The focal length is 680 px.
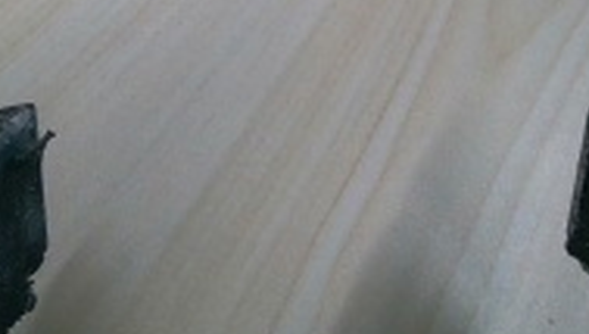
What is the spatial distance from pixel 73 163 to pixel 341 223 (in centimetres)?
5.0

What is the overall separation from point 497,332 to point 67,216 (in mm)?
77

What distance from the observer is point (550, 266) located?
0.129 meters

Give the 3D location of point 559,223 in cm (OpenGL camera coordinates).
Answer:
(5.0, -1.0, -13.3)

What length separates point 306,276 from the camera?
120 mm

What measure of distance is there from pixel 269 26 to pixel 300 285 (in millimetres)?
54

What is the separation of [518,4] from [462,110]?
0.110ft

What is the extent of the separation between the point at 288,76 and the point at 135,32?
32 mm

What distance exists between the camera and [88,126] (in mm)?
124

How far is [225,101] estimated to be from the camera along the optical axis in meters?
0.131

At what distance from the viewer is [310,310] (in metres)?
0.118

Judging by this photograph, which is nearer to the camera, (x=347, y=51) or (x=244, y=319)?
(x=244, y=319)

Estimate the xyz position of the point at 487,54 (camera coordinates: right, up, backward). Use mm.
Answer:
(41, 24, -147)

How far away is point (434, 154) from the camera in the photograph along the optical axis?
0.441 ft

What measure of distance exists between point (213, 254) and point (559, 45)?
0.090 metres

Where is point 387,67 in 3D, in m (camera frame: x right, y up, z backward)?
(0.019, 0.021, -0.141)

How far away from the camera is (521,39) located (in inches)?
5.91

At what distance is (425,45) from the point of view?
0.145 meters

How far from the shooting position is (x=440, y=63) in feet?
0.471

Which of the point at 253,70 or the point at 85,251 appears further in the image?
the point at 253,70
